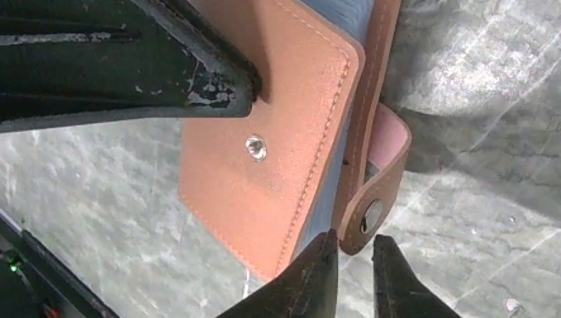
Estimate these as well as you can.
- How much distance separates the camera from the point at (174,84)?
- 161 millimeters
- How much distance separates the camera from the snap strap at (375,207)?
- 162 millimeters
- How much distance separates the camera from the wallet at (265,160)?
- 180 millimeters
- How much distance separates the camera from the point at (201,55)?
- 156 millimeters
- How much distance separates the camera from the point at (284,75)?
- 159 millimeters
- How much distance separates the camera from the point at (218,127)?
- 193 millimeters
